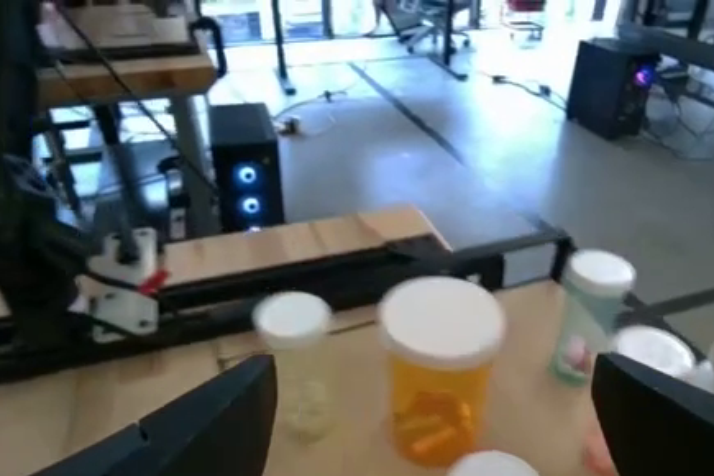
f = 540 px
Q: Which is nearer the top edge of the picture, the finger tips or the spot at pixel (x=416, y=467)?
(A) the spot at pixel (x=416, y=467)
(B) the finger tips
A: B
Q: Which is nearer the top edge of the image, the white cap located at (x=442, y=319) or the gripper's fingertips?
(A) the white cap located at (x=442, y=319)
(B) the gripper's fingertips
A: A
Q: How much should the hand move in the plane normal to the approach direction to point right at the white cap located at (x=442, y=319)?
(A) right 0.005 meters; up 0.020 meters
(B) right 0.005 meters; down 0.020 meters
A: B
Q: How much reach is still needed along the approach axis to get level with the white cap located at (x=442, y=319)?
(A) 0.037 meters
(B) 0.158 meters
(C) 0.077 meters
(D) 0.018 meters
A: C
